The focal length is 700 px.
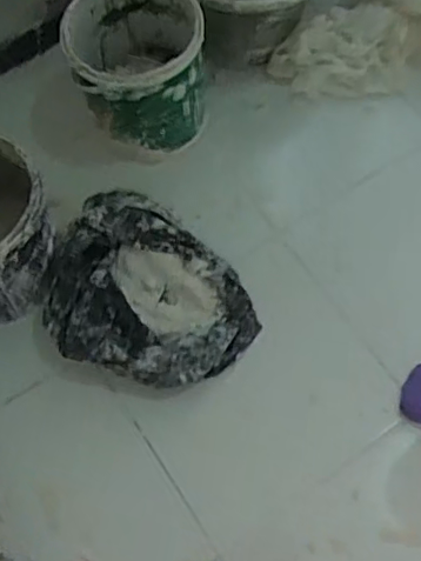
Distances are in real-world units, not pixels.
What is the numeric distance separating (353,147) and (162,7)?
0.346 m

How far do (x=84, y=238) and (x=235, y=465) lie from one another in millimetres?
348

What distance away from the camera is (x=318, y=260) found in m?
1.009

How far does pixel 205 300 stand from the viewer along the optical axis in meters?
0.935

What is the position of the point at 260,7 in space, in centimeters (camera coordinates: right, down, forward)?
(7.0, -38.4, 96.9)

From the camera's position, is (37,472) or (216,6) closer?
(37,472)

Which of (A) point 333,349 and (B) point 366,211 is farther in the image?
(B) point 366,211

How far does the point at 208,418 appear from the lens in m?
0.868

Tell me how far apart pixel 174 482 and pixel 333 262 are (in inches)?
15.51

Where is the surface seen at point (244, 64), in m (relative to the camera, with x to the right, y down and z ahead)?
(0.052, -0.334, 1.067)

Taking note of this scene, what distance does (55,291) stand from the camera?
0.891 metres

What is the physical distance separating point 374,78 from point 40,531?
0.783m

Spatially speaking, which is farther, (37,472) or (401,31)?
(401,31)

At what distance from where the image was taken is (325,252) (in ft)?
3.355

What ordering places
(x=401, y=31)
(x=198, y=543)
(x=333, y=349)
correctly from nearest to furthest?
(x=198, y=543) → (x=333, y=349) → (x=401, y=31)

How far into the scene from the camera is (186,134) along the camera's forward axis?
1010mm

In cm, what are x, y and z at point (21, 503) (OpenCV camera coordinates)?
(-21.8, 25.8, 81.8)

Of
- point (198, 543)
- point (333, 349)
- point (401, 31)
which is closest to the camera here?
point (198, 543)

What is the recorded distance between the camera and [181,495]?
2.719ft

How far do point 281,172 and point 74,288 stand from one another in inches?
14.63

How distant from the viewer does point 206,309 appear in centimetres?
93.4

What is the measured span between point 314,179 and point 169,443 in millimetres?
451

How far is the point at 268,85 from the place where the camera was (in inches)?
41.83
